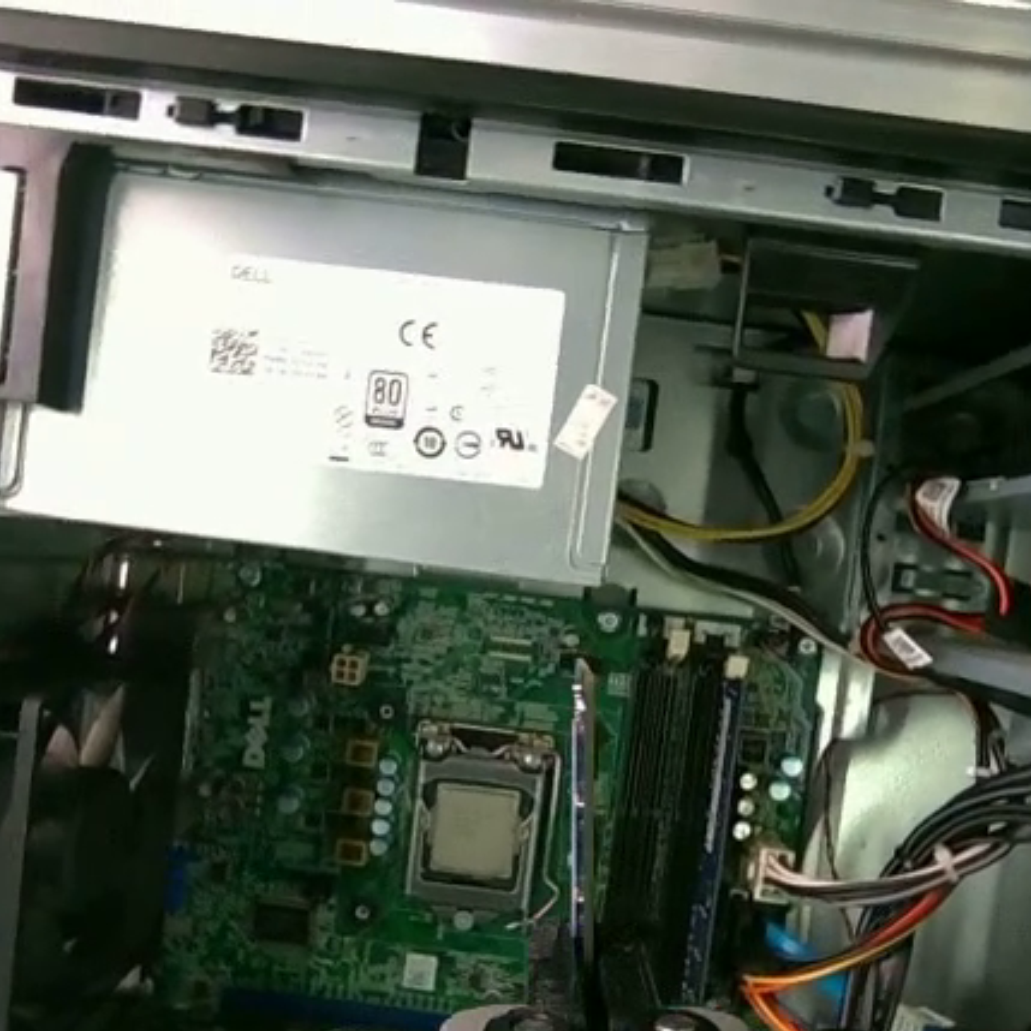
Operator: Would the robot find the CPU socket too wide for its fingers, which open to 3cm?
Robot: Yes
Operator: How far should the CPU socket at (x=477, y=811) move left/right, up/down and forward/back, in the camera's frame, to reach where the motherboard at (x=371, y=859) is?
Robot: Left 3.9cm / down 1.9cm / forward 0.6cm
